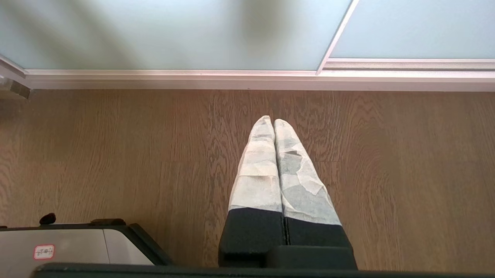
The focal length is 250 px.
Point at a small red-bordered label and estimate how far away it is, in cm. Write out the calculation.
Position in the image: (43, 250)
Edges: (34, 252), (54, 252)
Apparent size = 54 − 34 = 20 px
True size ≈ 3.4 cm
Distance from the camera = focal length × true size / apparent size = 250 × 3.4 / 20 = 42.5 cm
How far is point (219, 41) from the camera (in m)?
0.587
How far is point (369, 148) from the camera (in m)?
0.746
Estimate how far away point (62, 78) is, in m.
0.728
